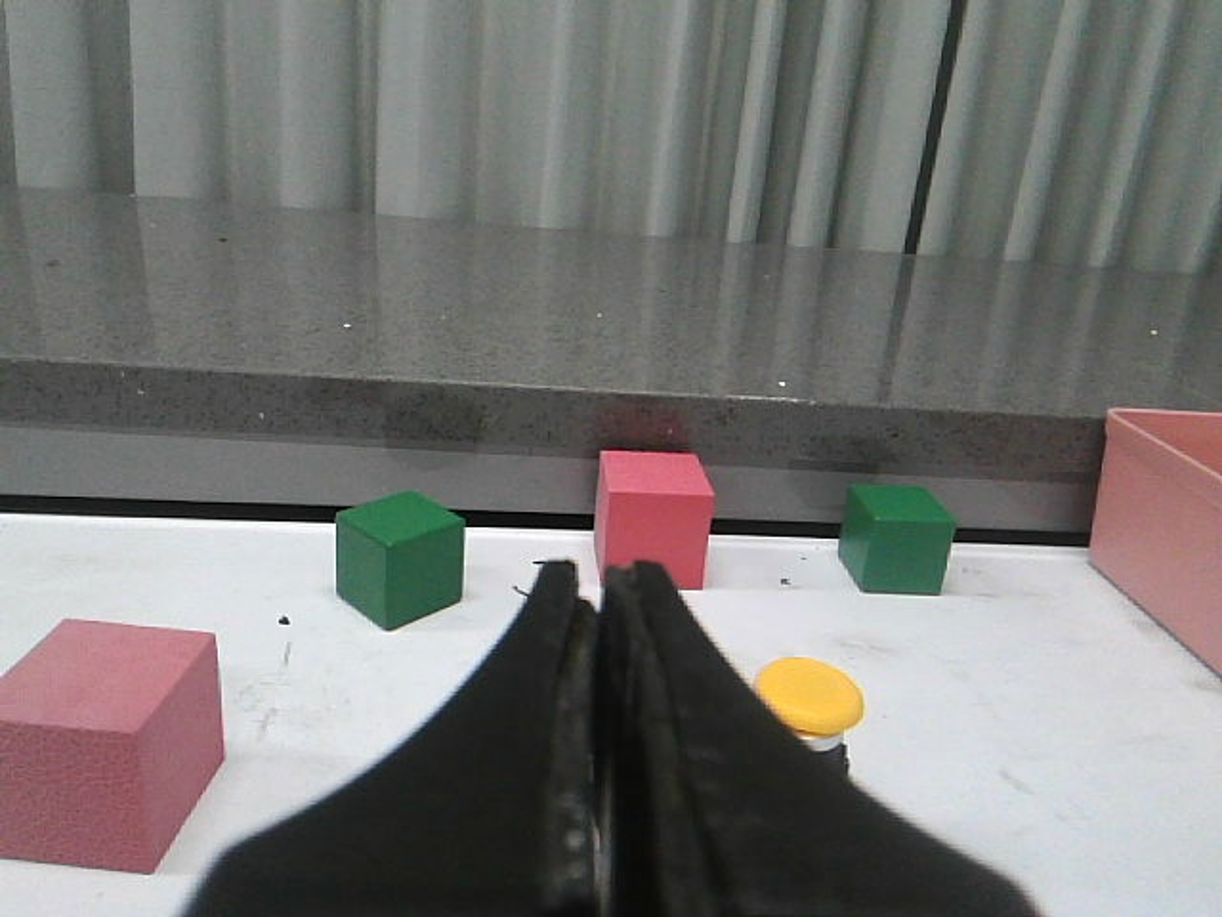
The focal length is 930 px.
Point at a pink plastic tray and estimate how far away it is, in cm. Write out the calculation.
Location: (1156, 533)
Edges: (1156, 411), (1156, 618)
Size in the image = 618 - 411 = 207 px
Real size ~ 13.1 cm
Depth = focal length * real size / size in the image = 930 * 13.1 / 207 = 58.9 cm
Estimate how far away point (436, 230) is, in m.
1.069
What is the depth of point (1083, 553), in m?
0.625
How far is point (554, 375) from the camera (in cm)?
58.7
